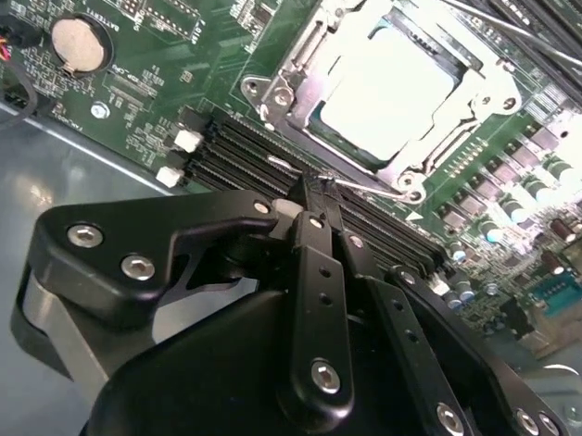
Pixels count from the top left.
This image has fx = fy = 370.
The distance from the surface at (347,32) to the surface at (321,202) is 2.5 inches.
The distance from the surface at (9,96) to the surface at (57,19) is 1.5 inches.
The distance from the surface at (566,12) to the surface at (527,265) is 5.1 inches.
